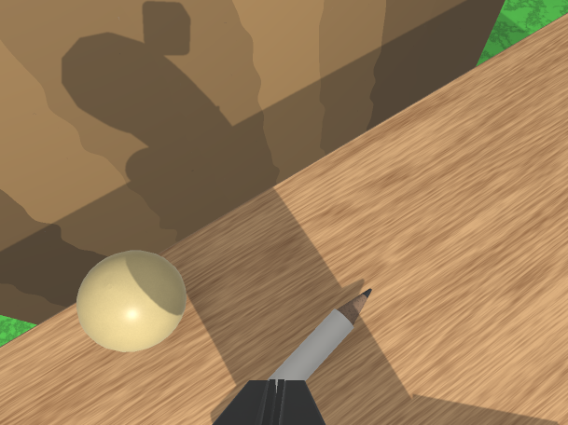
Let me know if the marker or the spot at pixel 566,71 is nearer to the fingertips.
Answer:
Of the marker and the spot at pixel 566,71, the one closer to the gripper's fingertips is the marker.
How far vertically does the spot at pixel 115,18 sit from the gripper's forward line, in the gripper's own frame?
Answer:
On the wrist cam picture, the spot at pixel 115,18 is away from where the fingers aim, vertically, by 19.6 cm up.
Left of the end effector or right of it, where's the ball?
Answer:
In this image, the ball sits on the gripper's left.
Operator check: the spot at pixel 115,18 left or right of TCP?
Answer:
With the gripper as reference, the spot at pixel 115,18 sits to the left.
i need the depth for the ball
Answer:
The distance between the lens and the ball is 23.4 cm.
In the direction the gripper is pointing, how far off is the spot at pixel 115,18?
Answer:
In the pointing direction, the distance still to close between the jaws and the spot at pixel 115,18 is 34.3 cm.
